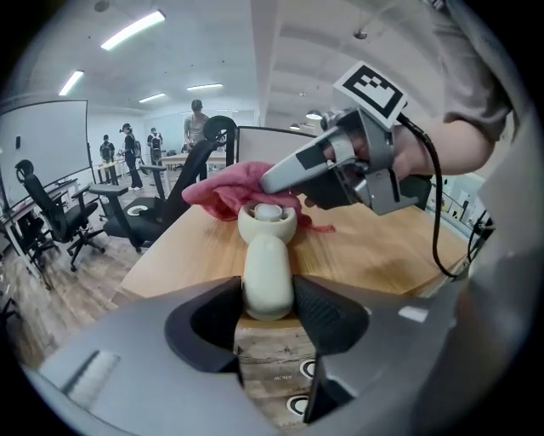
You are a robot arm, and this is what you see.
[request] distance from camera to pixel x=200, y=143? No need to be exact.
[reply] Around 19 in
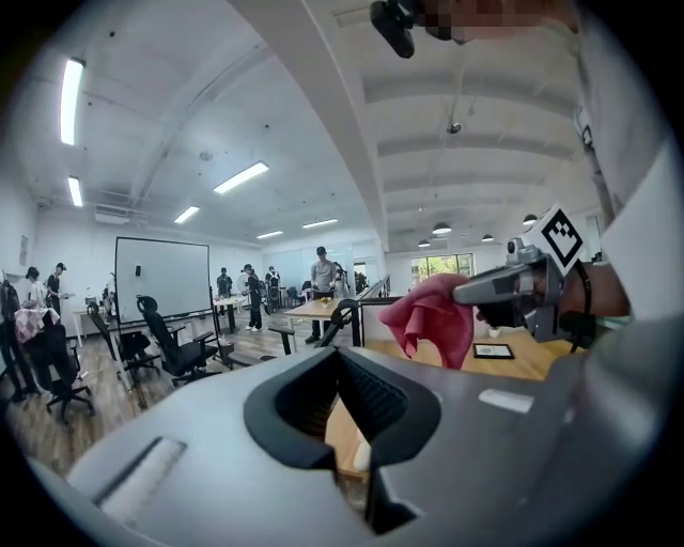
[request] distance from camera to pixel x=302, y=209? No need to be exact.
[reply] Around 215 in
